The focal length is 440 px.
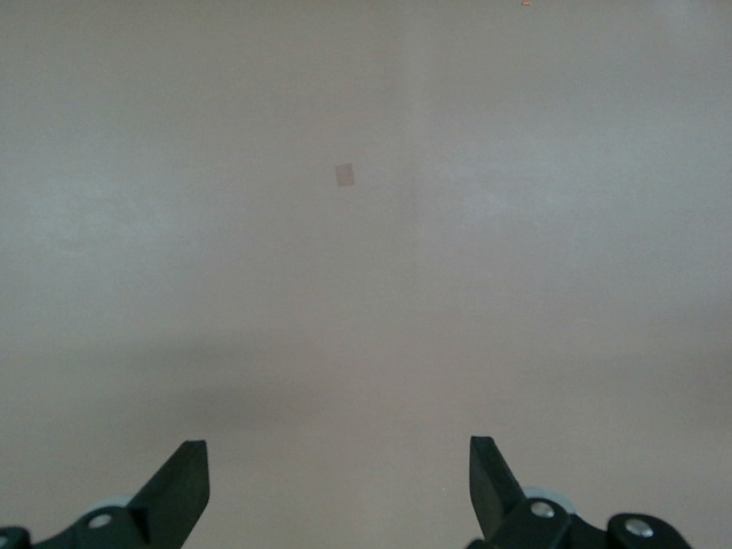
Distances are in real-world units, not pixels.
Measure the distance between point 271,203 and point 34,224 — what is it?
32.9 centimetres

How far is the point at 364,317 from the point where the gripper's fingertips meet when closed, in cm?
45.9

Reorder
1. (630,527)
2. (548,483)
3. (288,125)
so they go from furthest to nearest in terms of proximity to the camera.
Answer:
(548,483)
(288,125)
(630,527)

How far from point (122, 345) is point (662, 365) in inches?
30.37

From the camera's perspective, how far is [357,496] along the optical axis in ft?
2.103

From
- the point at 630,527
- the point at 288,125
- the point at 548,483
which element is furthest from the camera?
the point at 548,483

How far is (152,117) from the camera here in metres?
0.600

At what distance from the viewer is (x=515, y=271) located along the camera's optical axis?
62.2 cm

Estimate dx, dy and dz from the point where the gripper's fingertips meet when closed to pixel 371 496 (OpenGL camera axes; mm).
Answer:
(13, -254, -477)

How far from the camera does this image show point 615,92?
1.987ft

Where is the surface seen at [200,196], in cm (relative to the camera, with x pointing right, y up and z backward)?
(-23.3, 11.5, -60.9)

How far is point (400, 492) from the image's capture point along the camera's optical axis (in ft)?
2.105

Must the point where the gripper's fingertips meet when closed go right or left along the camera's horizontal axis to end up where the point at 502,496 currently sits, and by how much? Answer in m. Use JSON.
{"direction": "right", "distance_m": 0.045}

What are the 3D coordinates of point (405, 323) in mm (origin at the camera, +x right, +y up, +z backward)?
(50, -61, -625)

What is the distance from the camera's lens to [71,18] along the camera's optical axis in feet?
1.930

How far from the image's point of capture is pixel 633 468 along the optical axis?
2.113ft

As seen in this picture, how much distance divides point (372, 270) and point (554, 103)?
34.0 centimetres

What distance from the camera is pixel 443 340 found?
2.058 feet

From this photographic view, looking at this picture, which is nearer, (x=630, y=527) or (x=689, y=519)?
(x=630, y=527)

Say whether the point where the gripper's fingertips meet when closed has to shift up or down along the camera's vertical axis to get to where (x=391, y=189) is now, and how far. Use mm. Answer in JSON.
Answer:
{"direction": "up", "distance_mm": 187}

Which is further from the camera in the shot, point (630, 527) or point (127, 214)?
point (127, 214)

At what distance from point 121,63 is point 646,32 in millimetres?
715

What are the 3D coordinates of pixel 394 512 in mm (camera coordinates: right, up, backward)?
(36, -341, -644)

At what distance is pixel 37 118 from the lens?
597 mm

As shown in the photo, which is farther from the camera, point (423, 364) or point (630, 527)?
point (423, 364)

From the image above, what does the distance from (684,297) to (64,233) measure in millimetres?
877

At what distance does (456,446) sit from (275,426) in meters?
0.263
